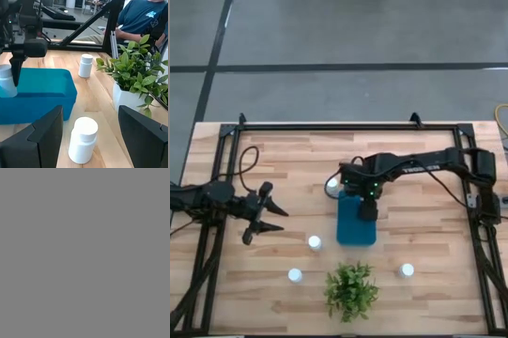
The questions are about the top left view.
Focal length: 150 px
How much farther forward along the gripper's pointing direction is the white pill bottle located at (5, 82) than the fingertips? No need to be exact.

0.19m

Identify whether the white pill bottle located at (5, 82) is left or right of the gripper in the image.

left

